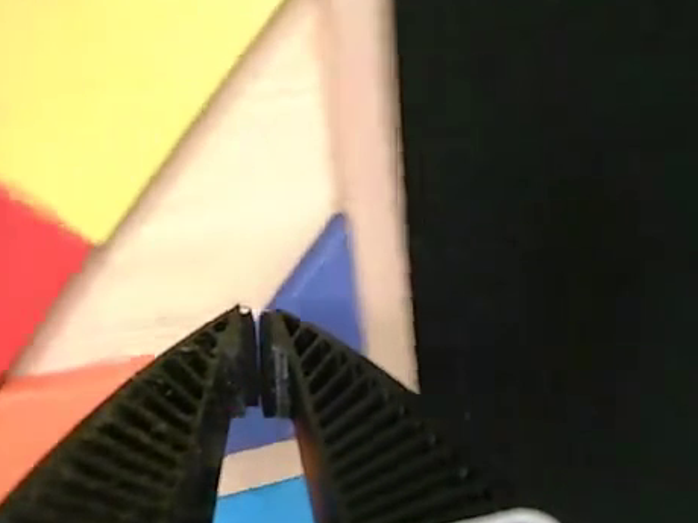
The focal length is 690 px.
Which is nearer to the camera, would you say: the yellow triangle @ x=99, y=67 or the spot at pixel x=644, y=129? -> the yellow triangle @ x=99, y=67
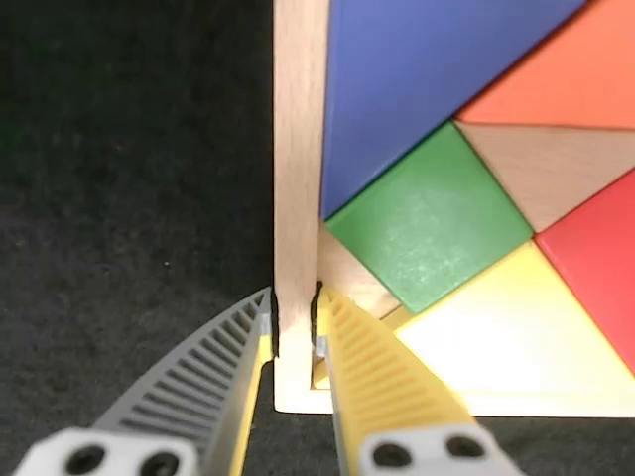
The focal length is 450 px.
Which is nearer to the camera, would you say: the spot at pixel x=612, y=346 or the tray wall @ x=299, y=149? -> the tray wall @ x=299, y=149
